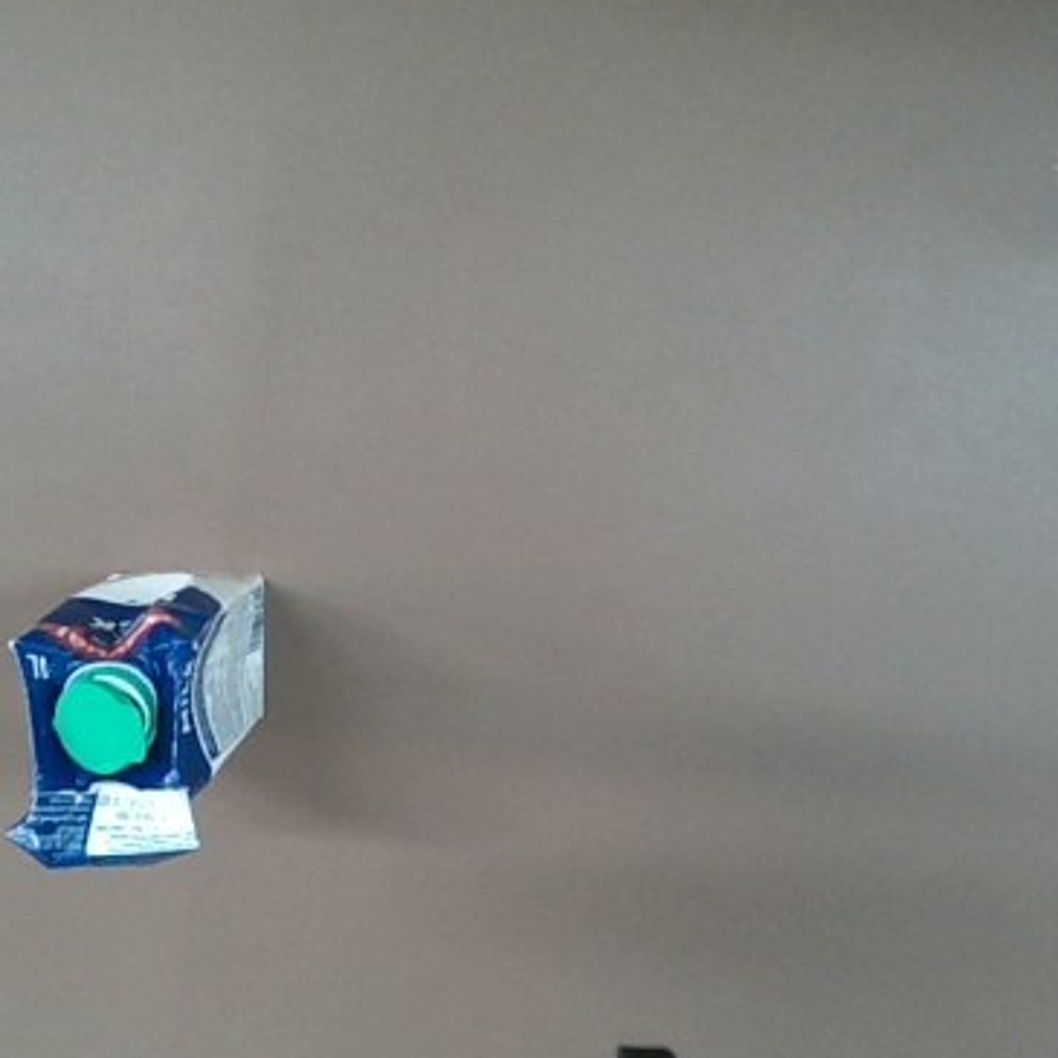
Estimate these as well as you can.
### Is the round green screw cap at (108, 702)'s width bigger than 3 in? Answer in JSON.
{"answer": false}

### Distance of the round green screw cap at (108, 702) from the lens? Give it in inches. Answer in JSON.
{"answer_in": 13.6}

